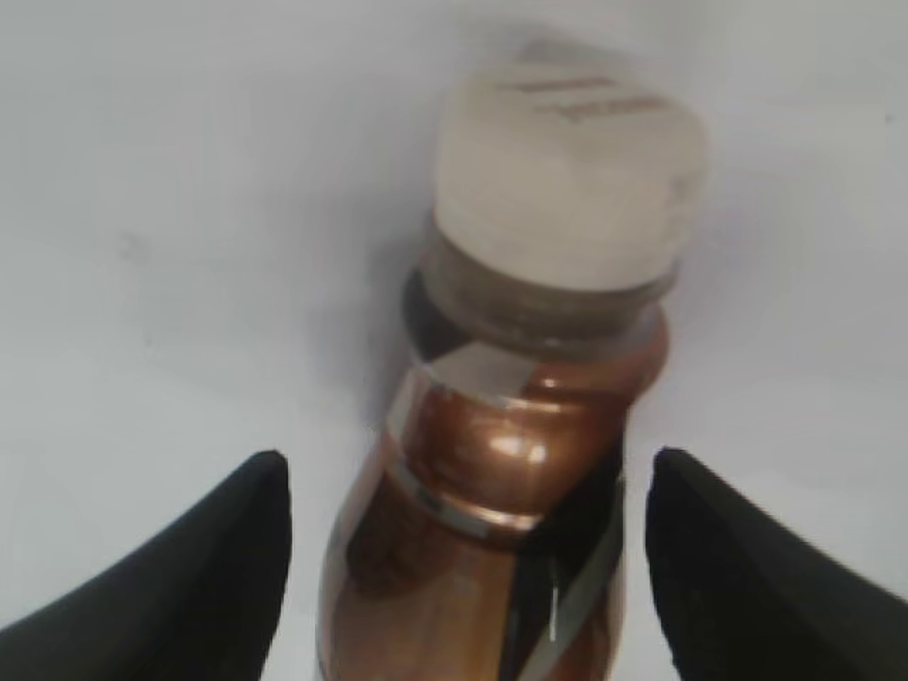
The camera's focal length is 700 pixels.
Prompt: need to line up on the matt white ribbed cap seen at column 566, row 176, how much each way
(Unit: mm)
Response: For the TCP to aim directly at the matt white ribbed cap seen at column 566, row 176, the required in-plane correction is 10 mm to the right and 60 mm up.

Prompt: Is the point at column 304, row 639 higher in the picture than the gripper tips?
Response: No.

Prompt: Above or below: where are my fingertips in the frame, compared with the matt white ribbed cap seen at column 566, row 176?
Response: In the frame, the fingertips are below the matt white ribbed cap seen at column 566, row 176.

